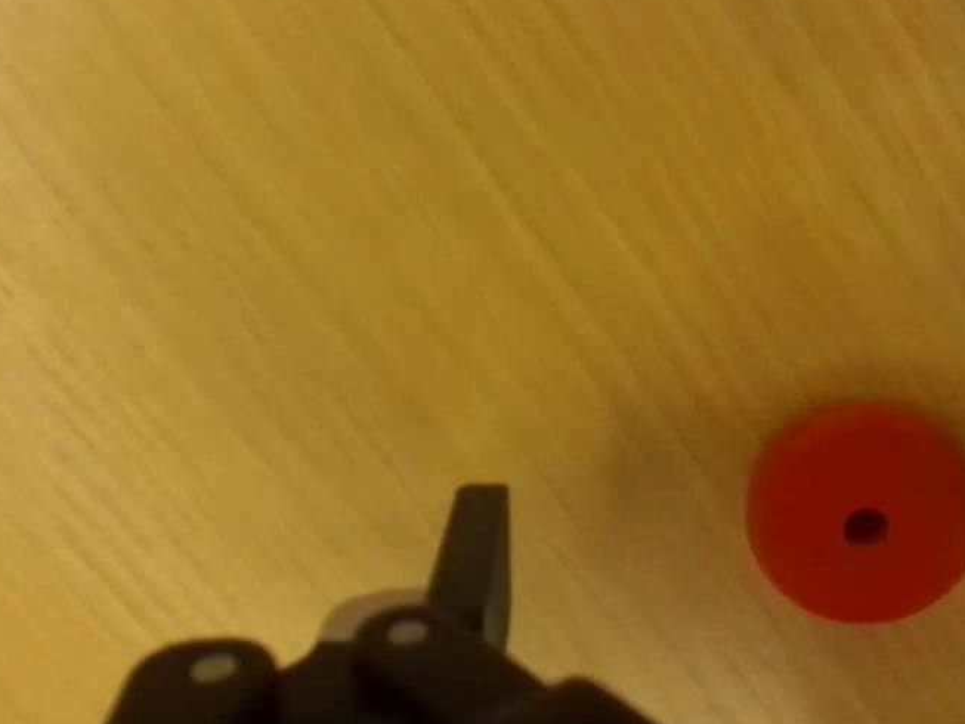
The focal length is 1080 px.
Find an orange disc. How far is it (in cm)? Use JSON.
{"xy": [865, 475], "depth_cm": 16.9}
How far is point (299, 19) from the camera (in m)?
0.16
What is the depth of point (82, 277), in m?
0.18
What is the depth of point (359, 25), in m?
0.16
